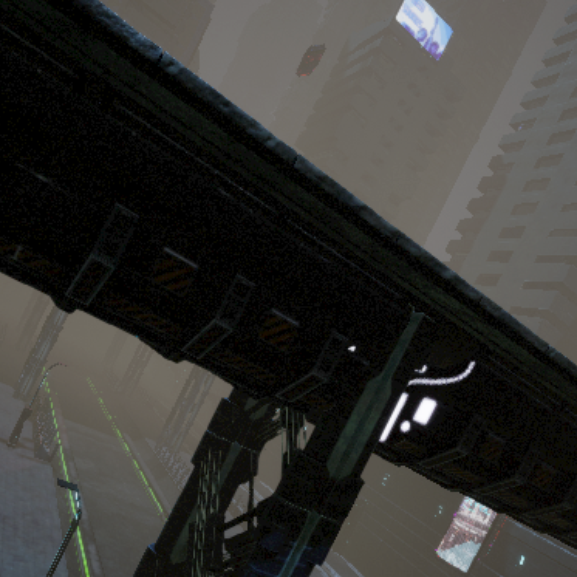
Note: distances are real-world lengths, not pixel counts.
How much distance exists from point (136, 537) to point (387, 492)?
21161mm

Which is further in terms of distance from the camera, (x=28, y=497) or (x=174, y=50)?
(x=174, y=50)

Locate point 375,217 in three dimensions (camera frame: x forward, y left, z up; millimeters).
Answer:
(4686, -719, 579)

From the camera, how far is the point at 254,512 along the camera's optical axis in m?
6.59

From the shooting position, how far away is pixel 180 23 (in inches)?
2512

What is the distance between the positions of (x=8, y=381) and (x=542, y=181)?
201 feet

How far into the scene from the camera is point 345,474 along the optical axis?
256 inches

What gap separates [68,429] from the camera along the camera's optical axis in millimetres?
37838

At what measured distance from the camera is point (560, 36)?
74.2 m

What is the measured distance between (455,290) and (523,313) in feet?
182

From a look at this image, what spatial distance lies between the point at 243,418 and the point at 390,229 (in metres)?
4.55

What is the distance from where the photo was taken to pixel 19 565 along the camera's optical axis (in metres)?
15.6

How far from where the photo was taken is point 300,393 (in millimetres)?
5825

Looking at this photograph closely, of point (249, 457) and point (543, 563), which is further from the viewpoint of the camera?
point (543, 563)

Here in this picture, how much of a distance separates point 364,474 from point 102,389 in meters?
35.8

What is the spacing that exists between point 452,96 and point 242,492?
7141 centimetres

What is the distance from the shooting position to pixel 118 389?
5842 cm

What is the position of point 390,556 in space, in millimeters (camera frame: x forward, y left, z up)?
(35132, -7391, -19726)

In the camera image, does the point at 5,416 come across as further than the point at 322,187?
Yes

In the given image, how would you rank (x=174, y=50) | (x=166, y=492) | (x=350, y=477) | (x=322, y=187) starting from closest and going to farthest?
(x=322, y=187) < (x=350, y=477) < (x=166, y=492) < (x=174, y=50)

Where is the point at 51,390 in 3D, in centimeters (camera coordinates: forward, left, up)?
(4450, 2312, -995)

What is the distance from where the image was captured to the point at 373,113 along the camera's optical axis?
7974cm

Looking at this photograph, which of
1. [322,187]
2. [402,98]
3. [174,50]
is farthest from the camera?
[402,98]
